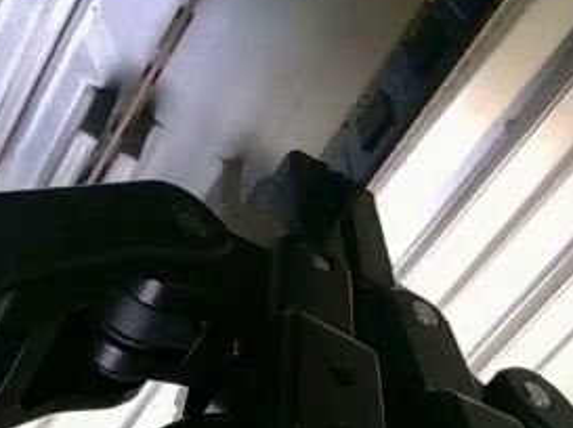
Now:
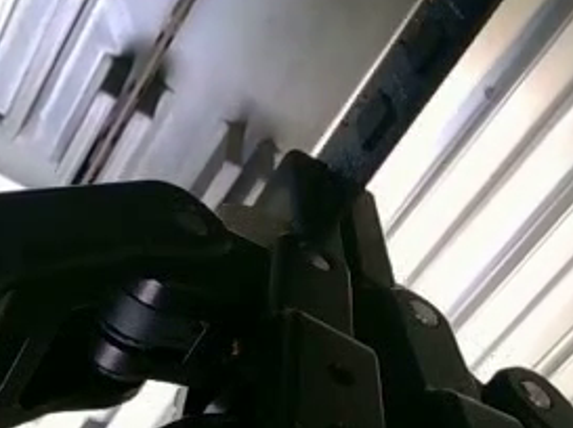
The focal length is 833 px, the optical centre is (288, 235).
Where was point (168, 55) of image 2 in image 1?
[157, 87]
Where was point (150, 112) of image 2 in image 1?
[136, 151]
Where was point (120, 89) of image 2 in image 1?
[103, 126]
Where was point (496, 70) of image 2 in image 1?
[517, 102]
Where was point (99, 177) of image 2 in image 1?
hidden
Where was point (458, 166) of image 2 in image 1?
[475, 206]
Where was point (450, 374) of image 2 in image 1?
on the gripper
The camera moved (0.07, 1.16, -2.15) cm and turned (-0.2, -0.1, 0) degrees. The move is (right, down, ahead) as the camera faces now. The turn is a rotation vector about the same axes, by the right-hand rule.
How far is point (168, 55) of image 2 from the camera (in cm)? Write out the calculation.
Match in image 1: (157, 87)
Lens distortion: small
Without the rotation = (157, 87) rotated by (0.2, 0.1, 0) degrees = (158, 84)
Parallax in y = 84 - 55 = 29 px
Pixels from centre = 84 - 235 = -151 px
Depth = (focal length · move down - pixels from centre · move ahead) / parallax = (833 · 1.16 - (-151) · (-2.15)) / 29 = (966.28 - 324.65) / 29 = 641.63 / 29 = 22.1 cm
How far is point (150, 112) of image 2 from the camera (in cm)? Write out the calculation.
Match in image 1: (136, 151)
Lens distortion: small
Without the rotation = (136, 151) rotated by (0.2, 0.1, 0) degrees = (137, 148)
Parallax in y = 148 - 112 = 36 px
Pixels from centre = 148 - 235 = -87 px
Depth = (focal length · move down - pixels from centre · move ahead) / parallax = (833 · 1.16 - (-87) · (-2.15)) / 36 = (966.28 - 187.05) / 36 = 779.23 / 36 = 21.6 cm
